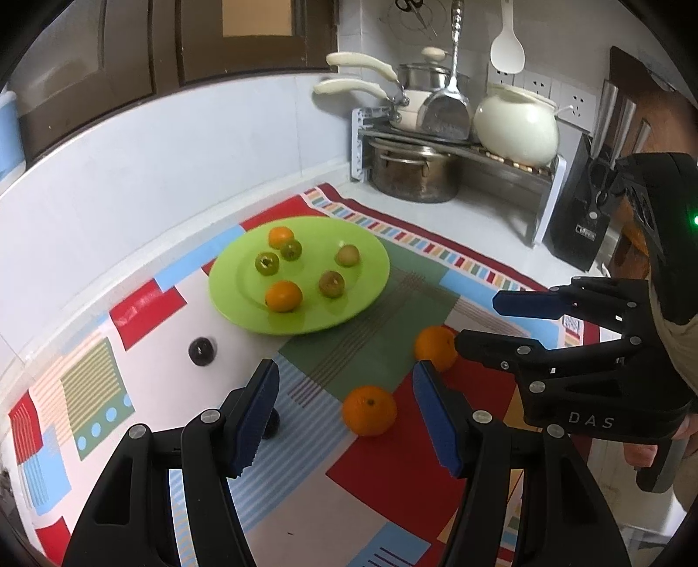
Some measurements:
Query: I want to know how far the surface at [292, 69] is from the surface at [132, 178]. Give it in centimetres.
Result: The surface at [292, 69] and the surface at [132, 178] sit about 36 centimetres from each other.
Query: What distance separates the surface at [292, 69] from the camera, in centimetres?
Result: From the look of it, the surface at [292, 69] is 38 centimetres from the camera.
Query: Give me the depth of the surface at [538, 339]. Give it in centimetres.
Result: The estimated depth of the surface at [538, 339] from the camera is 25 centimetres.
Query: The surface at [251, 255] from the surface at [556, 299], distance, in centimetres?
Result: A string stretched from the surface at [251, 255] to the surface at [556, 299] would measure 34 centimetres.
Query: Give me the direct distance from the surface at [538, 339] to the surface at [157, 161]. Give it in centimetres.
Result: The distance from the surface at [538, 339] to the surface at [157, 161] is 52 centimetres.
